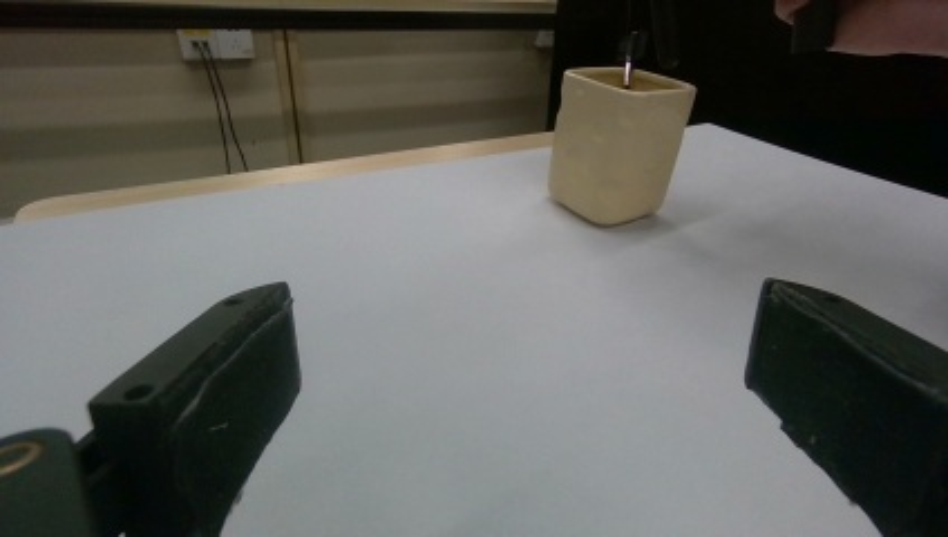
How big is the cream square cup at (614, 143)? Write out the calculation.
True size ≈ 13.1 cm
Edges: (595, 221), (633, 69)
Apparent size = √((633 - 595)² + (221 - 69)²) = 157 px
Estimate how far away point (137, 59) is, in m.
1.167
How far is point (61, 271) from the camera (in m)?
0.298
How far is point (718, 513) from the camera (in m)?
0.192
